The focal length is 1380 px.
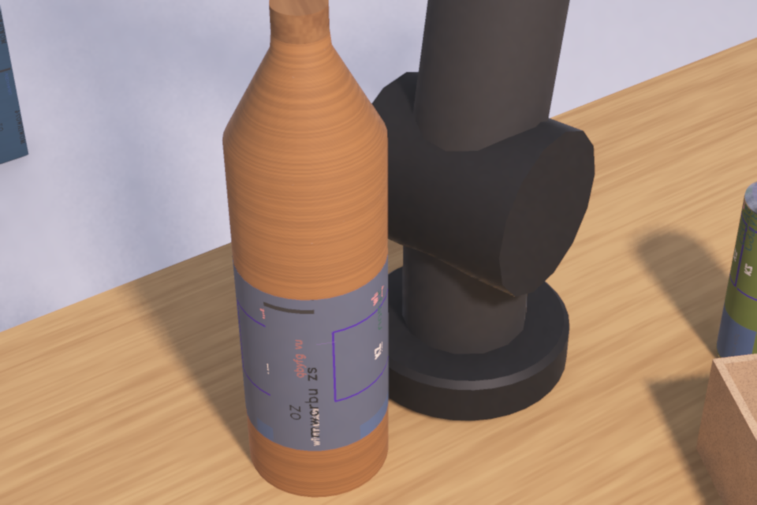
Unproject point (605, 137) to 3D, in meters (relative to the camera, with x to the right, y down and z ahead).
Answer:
(0.192, -0.097, 1.161)

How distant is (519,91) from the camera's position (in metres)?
0.788

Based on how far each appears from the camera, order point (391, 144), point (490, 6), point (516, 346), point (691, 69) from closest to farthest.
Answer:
1. point (490, 6)
2. point (391, 144)
3. point (516, 346)
4. point (691, 69)

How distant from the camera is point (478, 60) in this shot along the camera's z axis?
779 millimetres

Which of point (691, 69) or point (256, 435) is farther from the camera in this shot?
point (691, 69)

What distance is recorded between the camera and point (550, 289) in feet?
3.093

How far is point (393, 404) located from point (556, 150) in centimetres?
21.0

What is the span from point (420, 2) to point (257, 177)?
7.024 feet

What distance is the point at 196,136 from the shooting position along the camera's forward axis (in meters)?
2.393

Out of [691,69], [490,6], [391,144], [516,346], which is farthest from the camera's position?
[691,69]

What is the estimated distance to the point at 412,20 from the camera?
2.727 metres

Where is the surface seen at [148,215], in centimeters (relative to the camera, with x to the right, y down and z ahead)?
(-36.8, -5.9, 220.7)

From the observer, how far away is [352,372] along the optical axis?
787mm

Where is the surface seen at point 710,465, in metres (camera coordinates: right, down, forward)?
(0.205, 0.131, 0.848)

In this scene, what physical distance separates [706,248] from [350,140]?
0.426 meters

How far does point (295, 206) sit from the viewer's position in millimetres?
708

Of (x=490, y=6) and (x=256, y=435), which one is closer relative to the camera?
(x=490, y=6)

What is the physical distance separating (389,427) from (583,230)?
0.856 feet

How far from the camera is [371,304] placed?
0.769m

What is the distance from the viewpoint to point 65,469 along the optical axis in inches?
33.84

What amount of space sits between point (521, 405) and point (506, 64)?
23.4cm

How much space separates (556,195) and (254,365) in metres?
0.207

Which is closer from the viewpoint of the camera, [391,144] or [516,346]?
[391,144]
